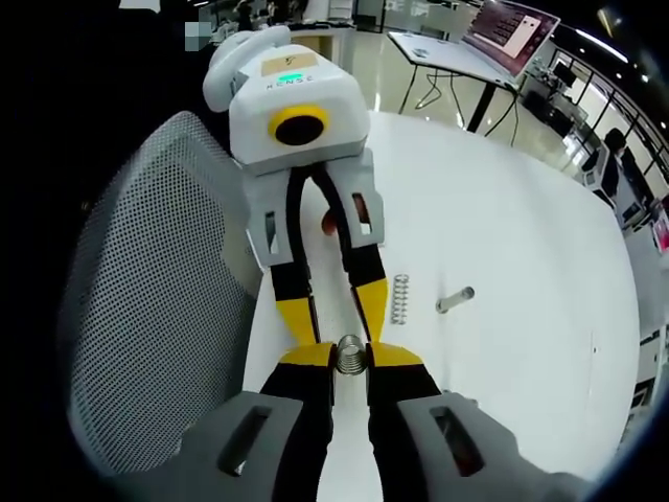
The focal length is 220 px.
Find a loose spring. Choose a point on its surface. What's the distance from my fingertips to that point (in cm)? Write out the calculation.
Where the fingertips would meet: pixel (349, 349), depth ≈ 12.5 cm
Loose spring: pixel (397, 299), depth ≈ 22.5 cm
Forward = object depth - fingertip depth = 22.5 - 12.5 = 10.0 cm
Right of the fingertips ≈ 5.4 cm
Down from the fingertips ≈ -0.7 cm
Distance = √(forward² + right² + down²) = √(10.0² + 5.4² + (-0.7)²) = 11.4 cm
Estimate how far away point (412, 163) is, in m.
0.33
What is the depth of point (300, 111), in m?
0.08
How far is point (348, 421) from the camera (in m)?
0.17
